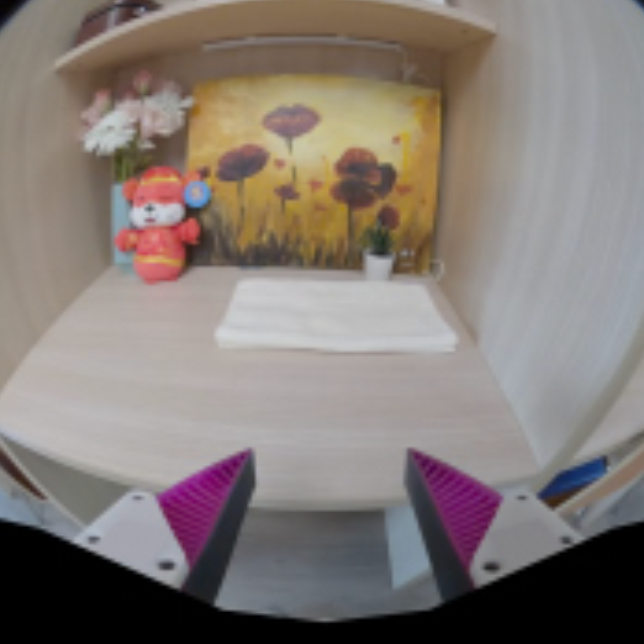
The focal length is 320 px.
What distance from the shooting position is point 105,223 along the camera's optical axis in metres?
0.601

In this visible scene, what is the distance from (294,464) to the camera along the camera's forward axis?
11.29 inches

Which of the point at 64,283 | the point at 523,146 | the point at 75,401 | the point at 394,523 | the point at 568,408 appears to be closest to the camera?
the point at 568,408

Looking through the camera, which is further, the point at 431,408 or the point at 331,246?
the point at 331,246

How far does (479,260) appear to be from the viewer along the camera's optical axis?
1.452 feet

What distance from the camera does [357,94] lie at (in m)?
0.492

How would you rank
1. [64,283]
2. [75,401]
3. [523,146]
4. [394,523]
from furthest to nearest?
1. [394,523]
2. [64,283]
3. [75,401]
4. [523,146]

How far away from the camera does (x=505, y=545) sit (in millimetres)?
64

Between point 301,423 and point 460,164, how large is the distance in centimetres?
48.4

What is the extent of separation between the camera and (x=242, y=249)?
615 millimetres

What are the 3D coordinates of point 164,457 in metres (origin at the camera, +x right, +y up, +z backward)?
(-0.158, -0.134, -0.276)

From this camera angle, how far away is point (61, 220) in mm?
439

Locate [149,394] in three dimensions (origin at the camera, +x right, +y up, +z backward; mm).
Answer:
(-207, -85, -343)

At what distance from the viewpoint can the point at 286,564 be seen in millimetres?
758

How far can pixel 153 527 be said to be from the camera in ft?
0.247

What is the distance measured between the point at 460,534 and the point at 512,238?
1.244ft

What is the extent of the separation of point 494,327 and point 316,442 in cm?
28.5

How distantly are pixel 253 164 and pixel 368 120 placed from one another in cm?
23.1

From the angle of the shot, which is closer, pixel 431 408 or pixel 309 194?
pixel 431 408

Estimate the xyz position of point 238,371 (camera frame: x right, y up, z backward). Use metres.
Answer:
(-0.103, -0.061, -0.389)

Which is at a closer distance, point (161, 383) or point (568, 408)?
point (568, 408)

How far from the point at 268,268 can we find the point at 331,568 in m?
0.855

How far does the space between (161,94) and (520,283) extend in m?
0.692
